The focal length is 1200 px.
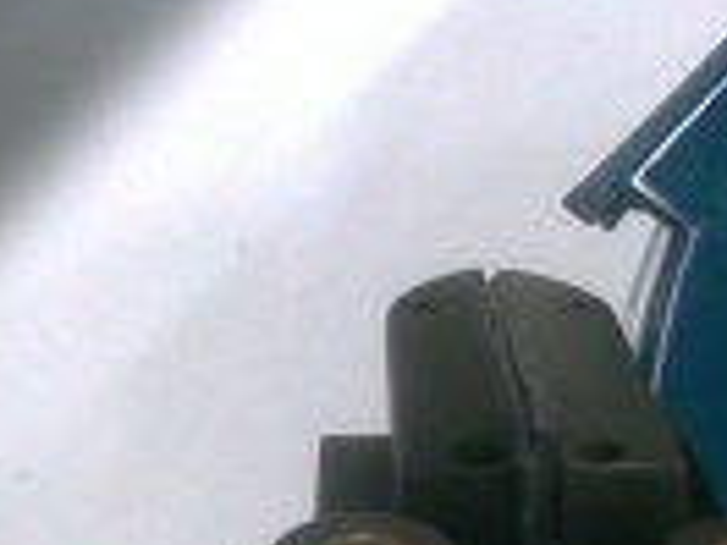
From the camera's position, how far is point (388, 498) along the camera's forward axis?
0.091 m

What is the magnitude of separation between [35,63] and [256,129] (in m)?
0.033

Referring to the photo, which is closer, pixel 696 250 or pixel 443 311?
pixel 696 250

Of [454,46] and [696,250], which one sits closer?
[696,250]

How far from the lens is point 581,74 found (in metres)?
0.182

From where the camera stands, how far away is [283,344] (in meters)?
0.165

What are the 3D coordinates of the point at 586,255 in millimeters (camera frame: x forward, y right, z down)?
(172, 32, -2)

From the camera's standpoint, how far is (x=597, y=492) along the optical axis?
8.2 cm

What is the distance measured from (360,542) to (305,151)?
102 mm

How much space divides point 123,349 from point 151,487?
1.9 centimetres

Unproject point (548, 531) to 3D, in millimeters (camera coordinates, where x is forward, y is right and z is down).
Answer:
(83, 13, 18)

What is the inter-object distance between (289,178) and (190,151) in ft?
0.048

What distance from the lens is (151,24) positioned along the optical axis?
0.592 ft

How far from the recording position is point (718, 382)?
0.291 ft

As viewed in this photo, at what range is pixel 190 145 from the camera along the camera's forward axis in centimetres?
17.4

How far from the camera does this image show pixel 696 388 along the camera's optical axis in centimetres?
8.9

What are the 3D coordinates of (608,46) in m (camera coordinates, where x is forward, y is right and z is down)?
(0.184, 0.037, -0.034)

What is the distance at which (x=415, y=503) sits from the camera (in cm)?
8.5

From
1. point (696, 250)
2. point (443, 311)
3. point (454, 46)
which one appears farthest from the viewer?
point (454, 46)

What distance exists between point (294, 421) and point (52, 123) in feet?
0.180

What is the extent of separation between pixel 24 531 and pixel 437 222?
0.070 metres

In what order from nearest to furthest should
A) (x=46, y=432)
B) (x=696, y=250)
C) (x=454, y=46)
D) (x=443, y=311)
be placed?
(x=696, y=250) → (x=443, y=311) → (x=46, y=432) → (x=454, y=46)
